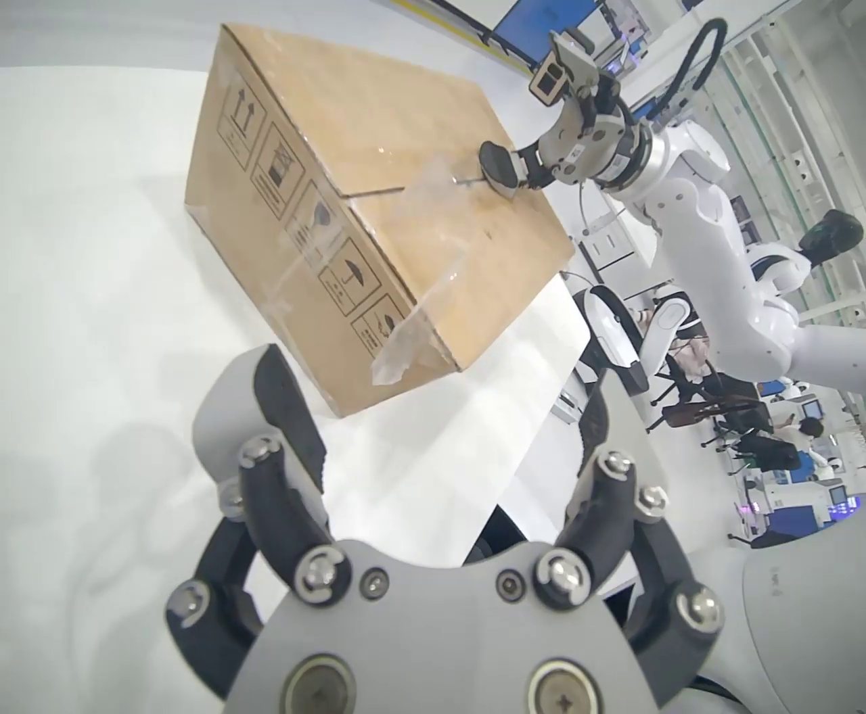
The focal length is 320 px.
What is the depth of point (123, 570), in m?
0.183
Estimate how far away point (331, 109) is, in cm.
18.9
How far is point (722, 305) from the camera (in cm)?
41.2
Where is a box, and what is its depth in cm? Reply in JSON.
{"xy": [378, 157], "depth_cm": 20.5}
